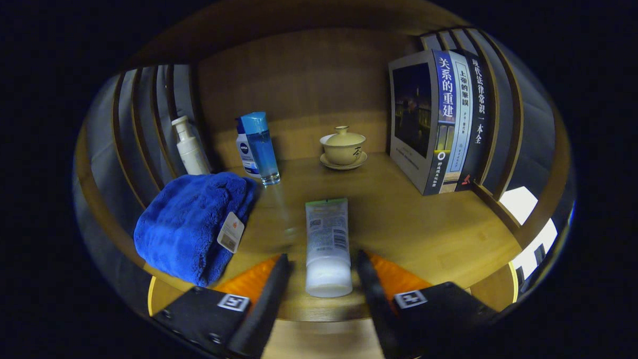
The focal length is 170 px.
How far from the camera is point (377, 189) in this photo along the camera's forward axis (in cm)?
26.2

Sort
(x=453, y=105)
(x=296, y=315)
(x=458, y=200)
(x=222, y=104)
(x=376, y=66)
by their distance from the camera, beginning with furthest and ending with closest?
(x=222, y=104), (x=376, y=66), (x=458, y=200), (x=453, y=105), (x=296, y=315)

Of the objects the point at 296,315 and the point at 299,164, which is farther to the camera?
the point at 299,164

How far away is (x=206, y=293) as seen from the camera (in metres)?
0.058

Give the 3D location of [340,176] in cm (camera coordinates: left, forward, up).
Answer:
(-4.0, 31.4, 0.7)

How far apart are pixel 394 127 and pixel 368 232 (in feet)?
0.811

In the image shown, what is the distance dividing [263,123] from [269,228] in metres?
0.185

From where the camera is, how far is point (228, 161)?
1.371 feet

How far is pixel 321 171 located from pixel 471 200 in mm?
285

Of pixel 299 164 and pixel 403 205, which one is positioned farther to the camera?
pixel 299 164

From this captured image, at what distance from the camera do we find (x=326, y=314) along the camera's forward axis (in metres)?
0.103

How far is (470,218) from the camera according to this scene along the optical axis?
0.165m

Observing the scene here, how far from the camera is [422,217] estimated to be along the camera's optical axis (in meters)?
0.191

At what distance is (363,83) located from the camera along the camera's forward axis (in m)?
0.309

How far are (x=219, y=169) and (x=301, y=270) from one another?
0.404 metres

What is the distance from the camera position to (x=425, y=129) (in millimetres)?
201

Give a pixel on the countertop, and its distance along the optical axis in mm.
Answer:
(430, 234), 164 mm

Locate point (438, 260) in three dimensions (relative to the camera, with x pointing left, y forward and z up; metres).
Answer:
(-0.126, 0.130, -0.095)
